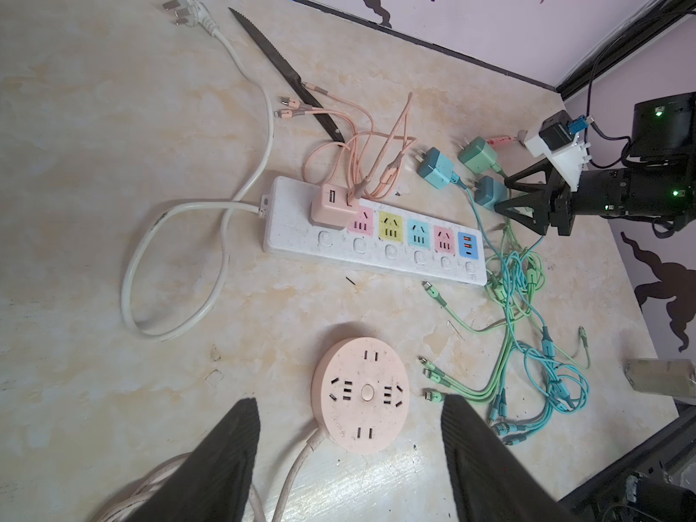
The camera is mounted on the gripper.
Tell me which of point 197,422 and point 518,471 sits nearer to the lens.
point 518,471
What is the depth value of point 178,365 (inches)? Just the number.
10.3
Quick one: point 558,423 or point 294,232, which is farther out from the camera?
point 558,423
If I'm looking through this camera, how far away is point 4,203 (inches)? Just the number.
9.3
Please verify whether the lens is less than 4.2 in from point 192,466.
Yes
